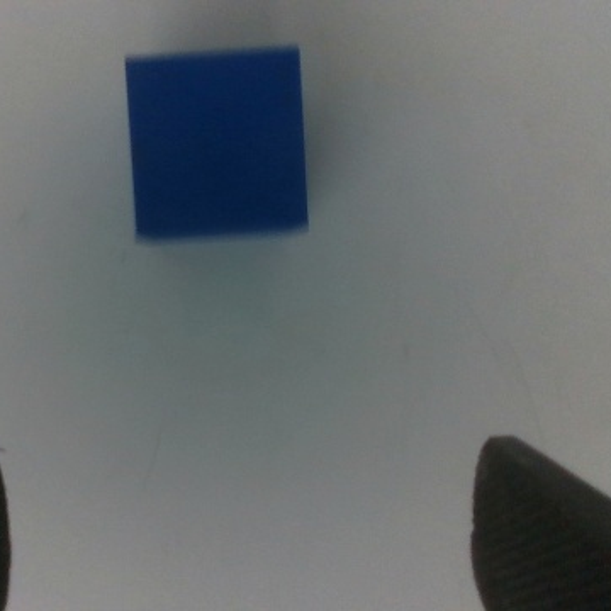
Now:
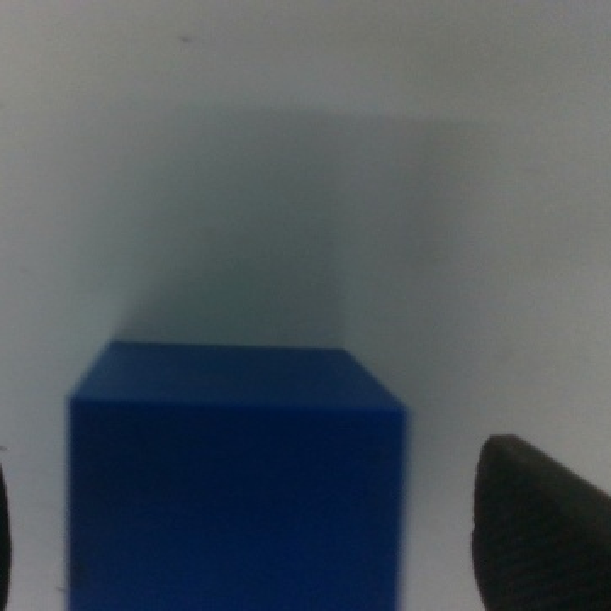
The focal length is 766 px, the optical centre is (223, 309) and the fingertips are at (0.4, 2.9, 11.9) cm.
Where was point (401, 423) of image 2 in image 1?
[297, 63]
